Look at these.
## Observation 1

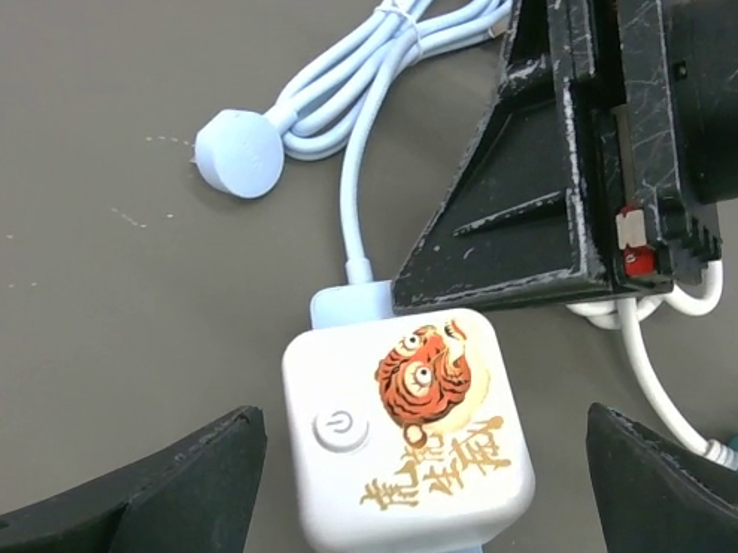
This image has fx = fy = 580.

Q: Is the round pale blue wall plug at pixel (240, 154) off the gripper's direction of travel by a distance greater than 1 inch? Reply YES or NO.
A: YES
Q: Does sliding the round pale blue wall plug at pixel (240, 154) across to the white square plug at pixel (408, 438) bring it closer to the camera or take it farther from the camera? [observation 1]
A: closer
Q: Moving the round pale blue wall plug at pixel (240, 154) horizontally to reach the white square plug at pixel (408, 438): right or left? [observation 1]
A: right
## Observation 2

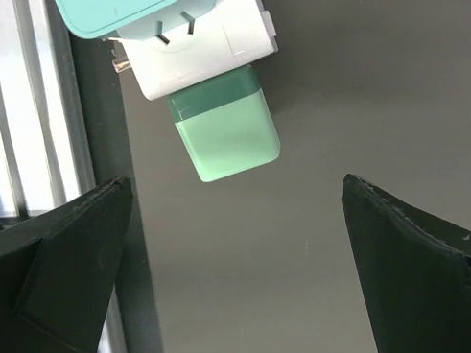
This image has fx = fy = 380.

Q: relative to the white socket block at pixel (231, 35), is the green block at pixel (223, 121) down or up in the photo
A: down
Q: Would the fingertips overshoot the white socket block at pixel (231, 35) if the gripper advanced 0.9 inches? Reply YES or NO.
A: NO
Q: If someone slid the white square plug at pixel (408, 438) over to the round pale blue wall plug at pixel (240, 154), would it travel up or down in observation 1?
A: up
